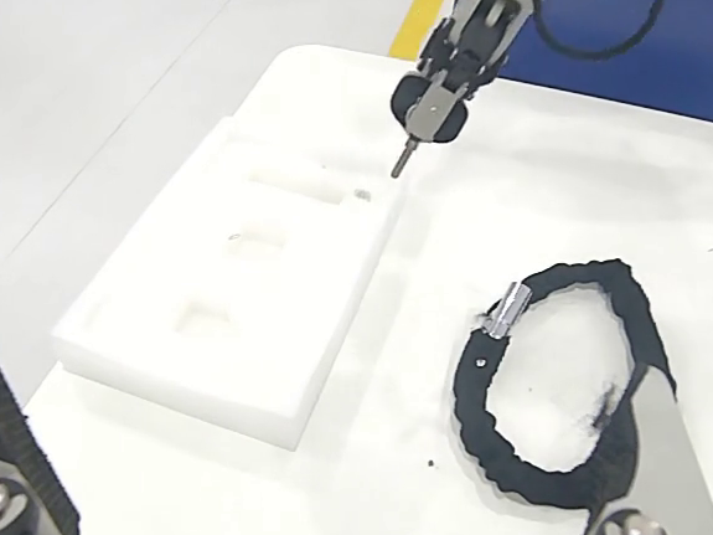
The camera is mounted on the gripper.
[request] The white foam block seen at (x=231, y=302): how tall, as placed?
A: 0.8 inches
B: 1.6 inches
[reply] B
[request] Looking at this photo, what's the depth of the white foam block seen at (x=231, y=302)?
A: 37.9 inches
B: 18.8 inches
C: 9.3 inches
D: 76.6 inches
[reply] B
